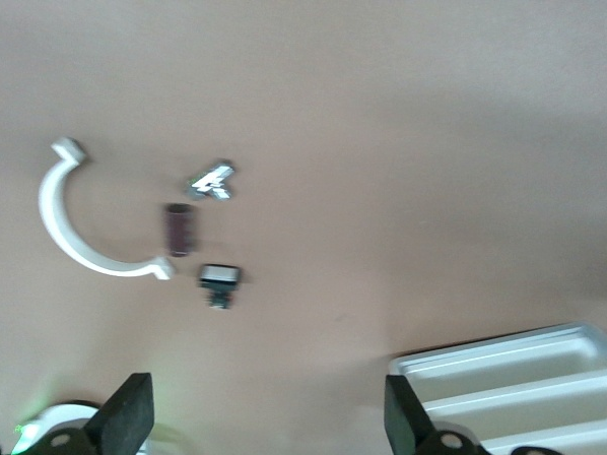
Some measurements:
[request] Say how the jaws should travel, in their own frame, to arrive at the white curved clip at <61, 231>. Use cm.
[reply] left 27.6, up 5.5 and forward 32.3
